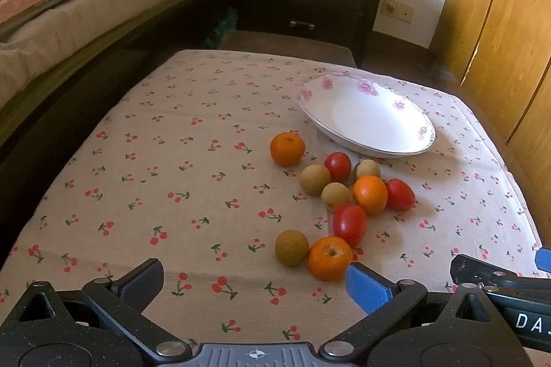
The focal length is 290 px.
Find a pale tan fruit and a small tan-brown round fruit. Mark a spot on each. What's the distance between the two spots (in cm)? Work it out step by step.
Pale tan fruit: at (336, 194), depth ≈ 23.6 cm
Small tan-brown round fruit: at (292, 247), depth ≈ 20.2 cm
Difference across the image ≈ 5.8 cm
Depth difference = 23.6 - 20.2 = 3.4 cm
Straight-line distance = √(difference across the image² + depth difference²) = √(5.8² + 3.4²) = 6.7 cm
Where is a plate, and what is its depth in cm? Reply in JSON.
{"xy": [360, 113], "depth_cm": 35.8}
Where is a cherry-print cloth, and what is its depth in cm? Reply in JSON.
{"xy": [175, 179], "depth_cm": 25.5}
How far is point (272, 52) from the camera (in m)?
0.504
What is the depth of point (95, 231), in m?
0.207
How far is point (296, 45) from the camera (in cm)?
54.3
